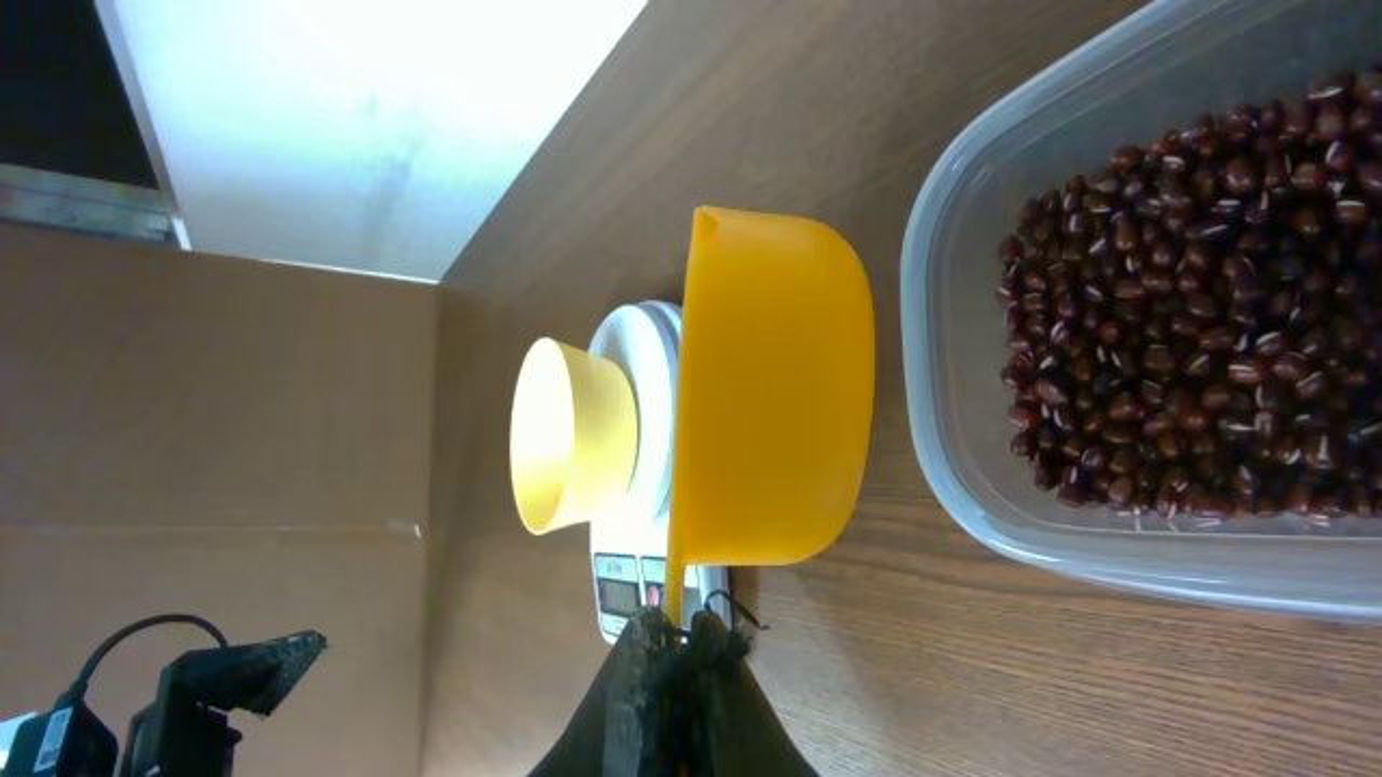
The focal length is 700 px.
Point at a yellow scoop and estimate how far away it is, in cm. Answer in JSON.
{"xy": [774, 391], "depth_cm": 10.1}
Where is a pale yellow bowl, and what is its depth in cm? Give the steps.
Location: (577, 452)
Opposite edges: (573, 348), (573, 523)
Apparent span = 523 − 348 = 175 px
Physical span ≈ 10.0 cm
Depth = focal length × physical span ÷ apparent span = 700 × 10.0 ÷ 175 = 40.0 cm
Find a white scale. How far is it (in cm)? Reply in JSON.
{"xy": [635, 342], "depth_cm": 42.4}
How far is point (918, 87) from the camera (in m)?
0.298
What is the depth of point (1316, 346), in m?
0.149
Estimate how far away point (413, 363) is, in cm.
115.3
